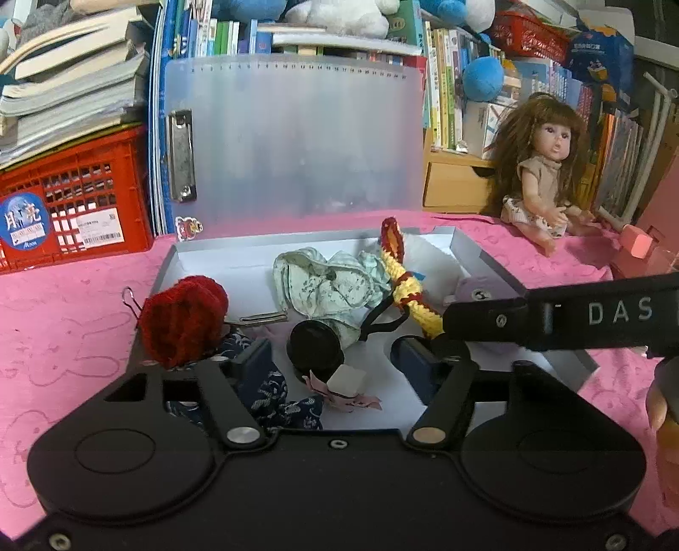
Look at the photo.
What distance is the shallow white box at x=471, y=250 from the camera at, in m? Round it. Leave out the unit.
0.31

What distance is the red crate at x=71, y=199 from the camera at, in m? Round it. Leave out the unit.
0.26

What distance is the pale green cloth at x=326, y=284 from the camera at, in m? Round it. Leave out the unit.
0.22

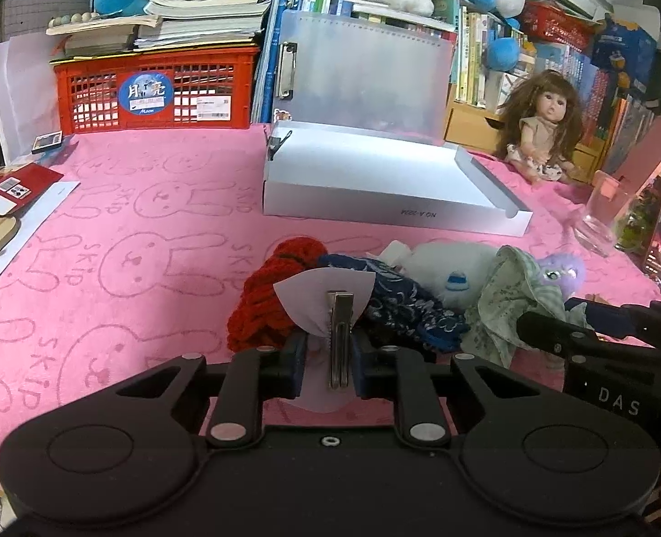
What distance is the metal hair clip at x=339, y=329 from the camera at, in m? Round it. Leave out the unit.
0.14

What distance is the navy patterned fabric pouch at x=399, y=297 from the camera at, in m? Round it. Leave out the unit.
0.18

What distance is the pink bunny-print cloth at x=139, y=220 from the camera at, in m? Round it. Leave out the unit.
0.28

